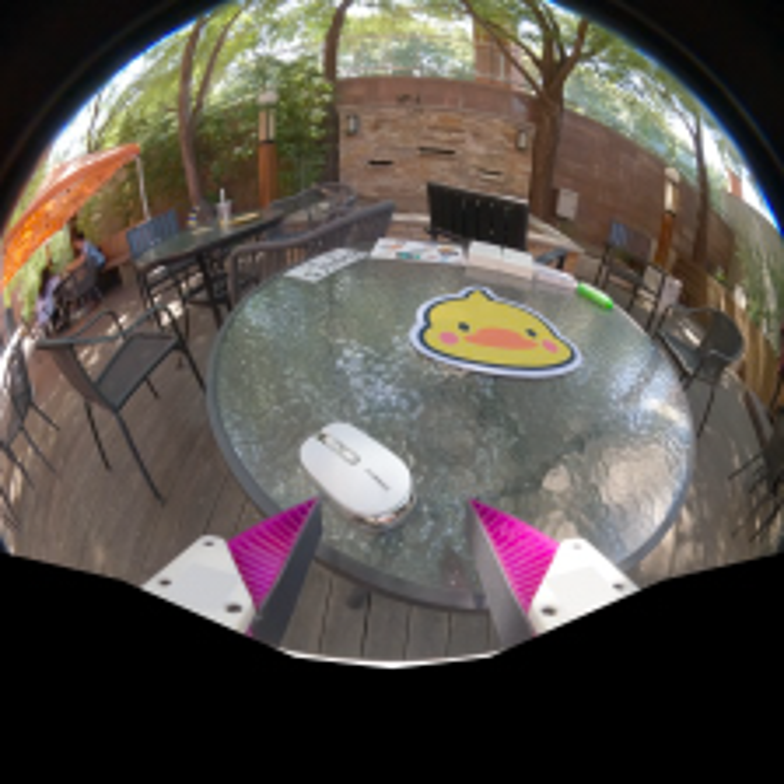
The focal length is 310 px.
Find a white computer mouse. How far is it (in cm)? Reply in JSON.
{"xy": [372, 488], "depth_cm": 21.2}
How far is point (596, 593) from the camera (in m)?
0.062
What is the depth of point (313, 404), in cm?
29.9
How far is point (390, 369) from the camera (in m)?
0.342
